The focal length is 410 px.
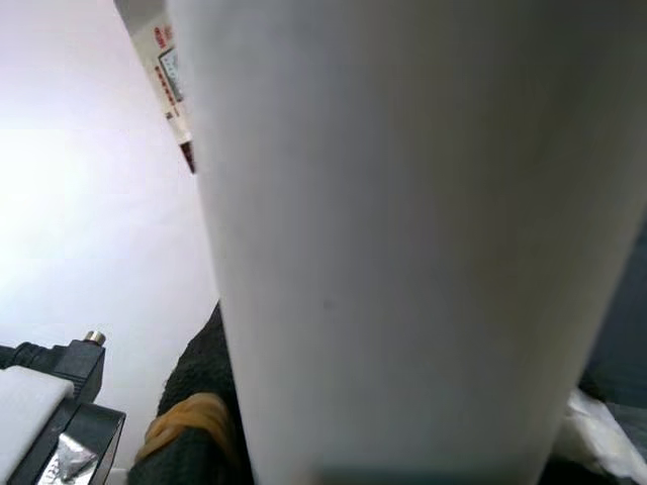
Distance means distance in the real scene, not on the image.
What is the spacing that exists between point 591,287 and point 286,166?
0.040 metres

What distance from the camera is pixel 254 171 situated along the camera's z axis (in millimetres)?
47

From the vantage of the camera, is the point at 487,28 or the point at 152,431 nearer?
the point at 487,28

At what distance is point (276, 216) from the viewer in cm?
4.7

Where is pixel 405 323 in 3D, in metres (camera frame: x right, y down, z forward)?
(0.009, 0.010, 0.048)

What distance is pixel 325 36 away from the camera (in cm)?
3.9

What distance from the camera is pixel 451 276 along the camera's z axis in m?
0.046

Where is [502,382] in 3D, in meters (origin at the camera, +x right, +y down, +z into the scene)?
(0.023, 0.019, 0.054)

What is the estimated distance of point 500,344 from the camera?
0.050m

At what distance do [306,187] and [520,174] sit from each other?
2.2cm

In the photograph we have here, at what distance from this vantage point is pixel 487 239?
44 mm

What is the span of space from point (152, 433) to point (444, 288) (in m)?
0.047

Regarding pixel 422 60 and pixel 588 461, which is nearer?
pixel 422 60

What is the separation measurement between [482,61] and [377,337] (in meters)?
0.032

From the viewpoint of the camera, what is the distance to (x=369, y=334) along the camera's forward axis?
50mm

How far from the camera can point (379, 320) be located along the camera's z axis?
0.160 feet

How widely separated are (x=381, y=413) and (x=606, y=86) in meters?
0.045

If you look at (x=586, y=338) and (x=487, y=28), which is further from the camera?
(x=586, y=338)

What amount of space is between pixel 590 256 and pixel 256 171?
40mm

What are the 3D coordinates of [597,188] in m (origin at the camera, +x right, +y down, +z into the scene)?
(0.029, -0.005, 0.044)

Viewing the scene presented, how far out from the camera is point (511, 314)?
48mm
